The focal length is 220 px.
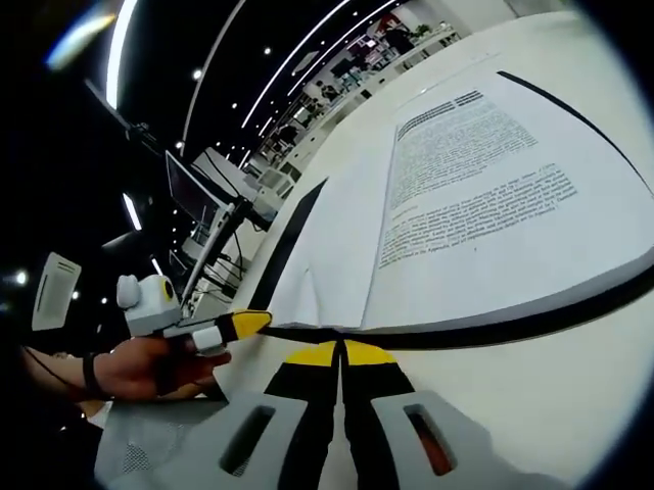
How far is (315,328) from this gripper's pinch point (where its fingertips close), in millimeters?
45

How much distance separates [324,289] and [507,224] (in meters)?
0.146

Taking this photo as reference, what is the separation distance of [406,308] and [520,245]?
0.067 m

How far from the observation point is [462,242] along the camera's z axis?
0.100 meters

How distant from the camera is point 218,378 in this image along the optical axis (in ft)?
1.002

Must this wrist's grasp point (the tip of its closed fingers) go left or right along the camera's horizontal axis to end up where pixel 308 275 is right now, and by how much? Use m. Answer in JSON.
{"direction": "left", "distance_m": 0.032}

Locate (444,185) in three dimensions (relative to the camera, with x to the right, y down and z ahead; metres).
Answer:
(0.078, -0.046, 0.135)

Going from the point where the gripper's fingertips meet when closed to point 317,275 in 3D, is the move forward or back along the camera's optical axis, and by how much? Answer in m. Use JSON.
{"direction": "forward", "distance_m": 0.084}

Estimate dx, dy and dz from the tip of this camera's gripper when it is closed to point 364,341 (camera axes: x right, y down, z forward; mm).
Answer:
(15, -4, 2)

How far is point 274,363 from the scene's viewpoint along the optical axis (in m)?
0.189

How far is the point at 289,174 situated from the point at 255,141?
310.7cm

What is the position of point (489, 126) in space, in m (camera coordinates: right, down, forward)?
(0.129, -0.103, 0.123)

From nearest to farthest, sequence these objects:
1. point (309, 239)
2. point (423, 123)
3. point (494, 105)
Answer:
1. point (494, 105)
2. point (423, 123)
3. point (309, 239)

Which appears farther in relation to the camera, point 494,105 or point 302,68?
point 302,68

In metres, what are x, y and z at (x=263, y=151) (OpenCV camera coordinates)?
(-1.945, -2.674, 5.210)

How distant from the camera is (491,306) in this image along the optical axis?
0.070m

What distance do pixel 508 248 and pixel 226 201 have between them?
685 mm

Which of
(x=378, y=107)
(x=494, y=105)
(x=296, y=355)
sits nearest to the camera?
(x=296, y=355)

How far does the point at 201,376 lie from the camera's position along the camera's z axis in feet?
0.612

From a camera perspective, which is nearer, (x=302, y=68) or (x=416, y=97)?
(x=416, y=97)

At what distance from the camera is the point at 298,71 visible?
4378 mm

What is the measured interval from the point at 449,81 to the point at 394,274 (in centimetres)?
38.8

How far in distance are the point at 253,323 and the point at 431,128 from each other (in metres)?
0.301

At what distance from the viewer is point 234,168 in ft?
13.812

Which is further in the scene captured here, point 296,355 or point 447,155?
point 447,155

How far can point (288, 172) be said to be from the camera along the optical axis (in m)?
3.141

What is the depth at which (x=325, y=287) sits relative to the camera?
18.4 cm
